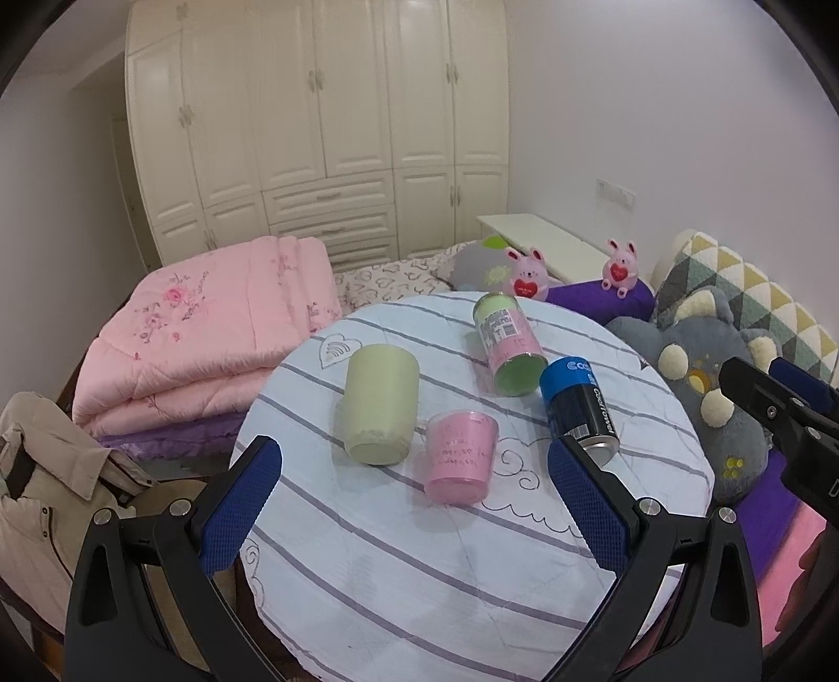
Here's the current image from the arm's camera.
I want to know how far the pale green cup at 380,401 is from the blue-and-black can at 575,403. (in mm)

186

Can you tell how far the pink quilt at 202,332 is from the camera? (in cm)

77.5

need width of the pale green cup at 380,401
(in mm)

73

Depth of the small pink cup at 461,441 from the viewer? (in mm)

258

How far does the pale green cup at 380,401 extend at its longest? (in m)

0.122

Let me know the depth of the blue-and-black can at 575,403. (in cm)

27.8

